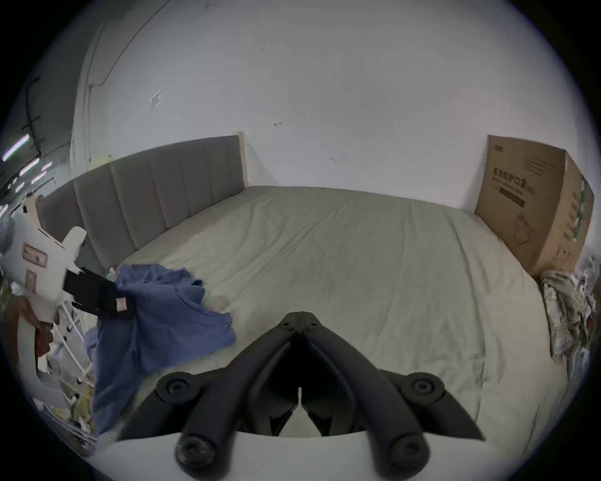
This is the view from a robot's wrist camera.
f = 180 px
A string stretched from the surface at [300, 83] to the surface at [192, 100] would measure 902 mm.
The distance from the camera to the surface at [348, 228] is 563 mm.
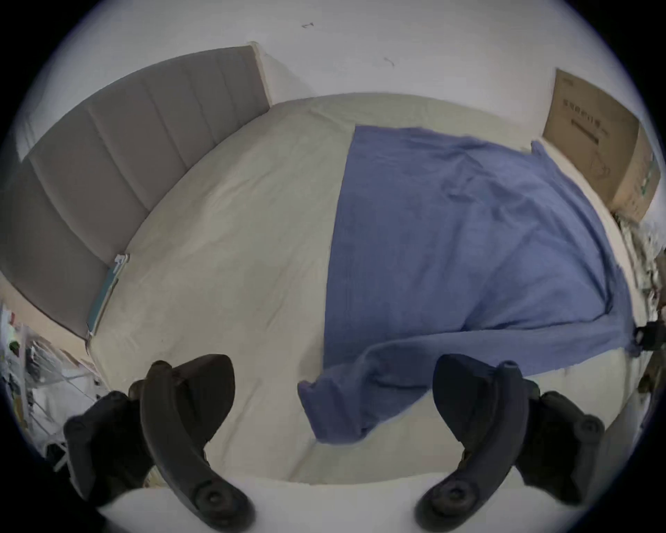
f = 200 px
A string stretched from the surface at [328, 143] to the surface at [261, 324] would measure 327 mm.
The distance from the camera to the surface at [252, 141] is 399 mm.
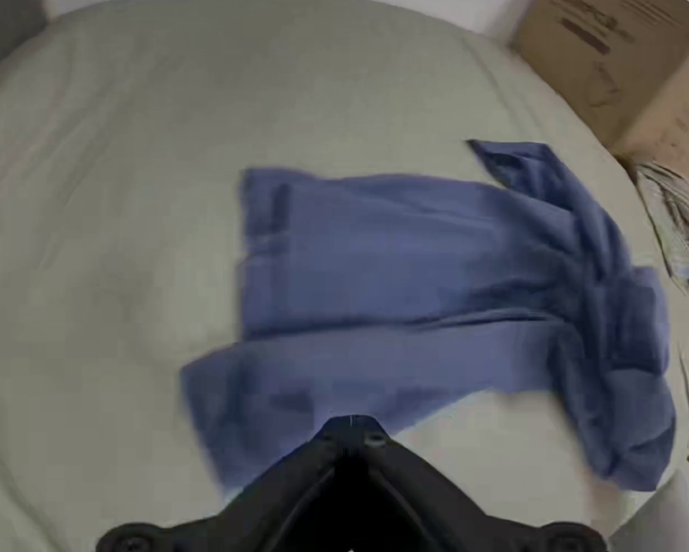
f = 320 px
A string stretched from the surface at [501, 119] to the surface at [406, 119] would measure 185 mm.
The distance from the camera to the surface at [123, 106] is 230 mm.
